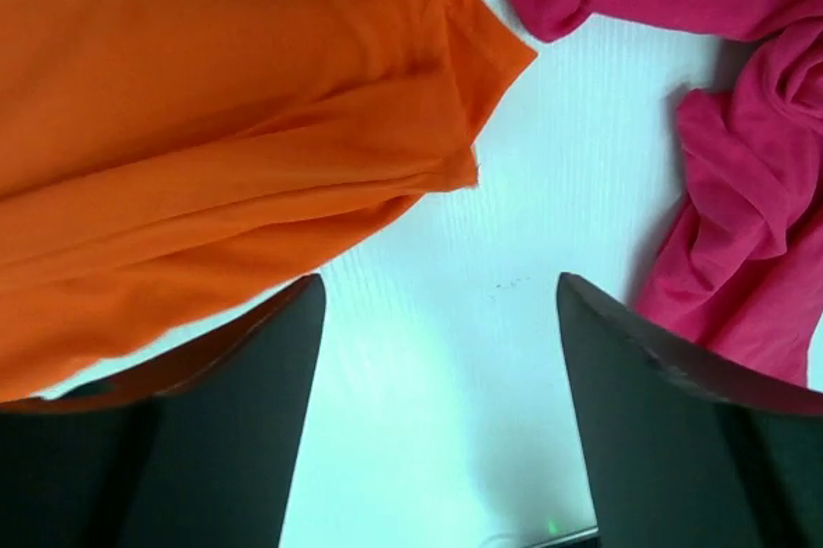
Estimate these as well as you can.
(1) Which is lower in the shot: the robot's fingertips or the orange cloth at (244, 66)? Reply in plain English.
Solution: In the shot, the robot's fingertips appear lower than the orange cloth at (244, 66).
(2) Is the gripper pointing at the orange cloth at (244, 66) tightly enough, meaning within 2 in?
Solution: No.
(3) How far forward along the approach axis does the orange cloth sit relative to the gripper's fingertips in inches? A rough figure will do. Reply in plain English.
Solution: Approx. 5 in.
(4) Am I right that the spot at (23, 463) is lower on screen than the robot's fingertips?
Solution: Yes.
